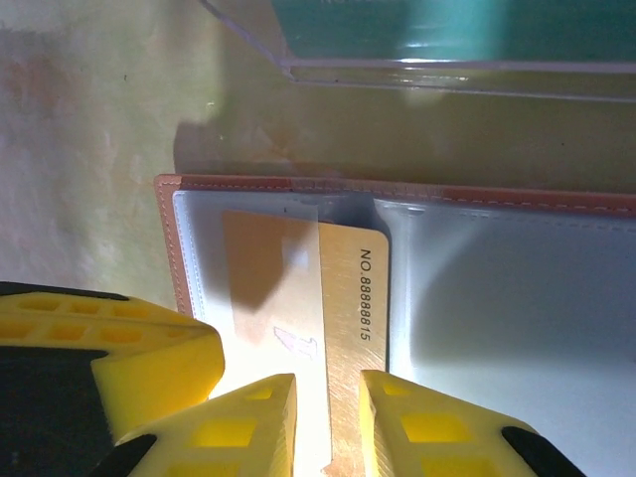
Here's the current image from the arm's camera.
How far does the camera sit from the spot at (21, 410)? 8.1 centimeters
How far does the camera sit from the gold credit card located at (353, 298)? 10.3 centimeters
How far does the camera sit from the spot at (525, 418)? 8.5 centimeters
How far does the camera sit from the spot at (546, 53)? 7.2 centimeters
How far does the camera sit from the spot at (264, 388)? 8.1 centimeters
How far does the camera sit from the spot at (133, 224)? 16.3 centimeters
